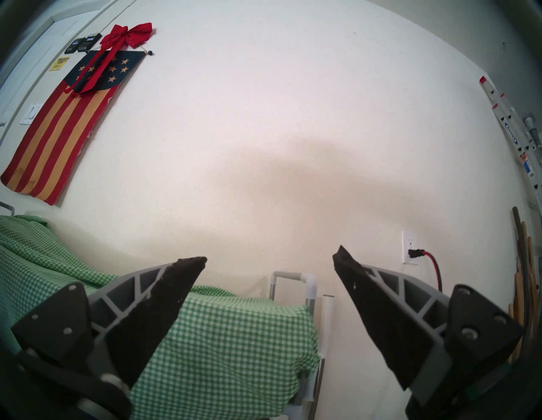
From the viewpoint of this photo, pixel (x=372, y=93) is 87.4 centimetres away.
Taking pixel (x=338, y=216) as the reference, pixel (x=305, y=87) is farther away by 16.3 centimetres.
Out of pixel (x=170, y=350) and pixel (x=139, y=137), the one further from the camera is pixel (x=139, y=137).
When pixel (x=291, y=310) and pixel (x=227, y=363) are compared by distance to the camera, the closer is pixel (x=227, y=363).
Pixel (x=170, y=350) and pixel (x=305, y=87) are 92.9 centimetres apart.
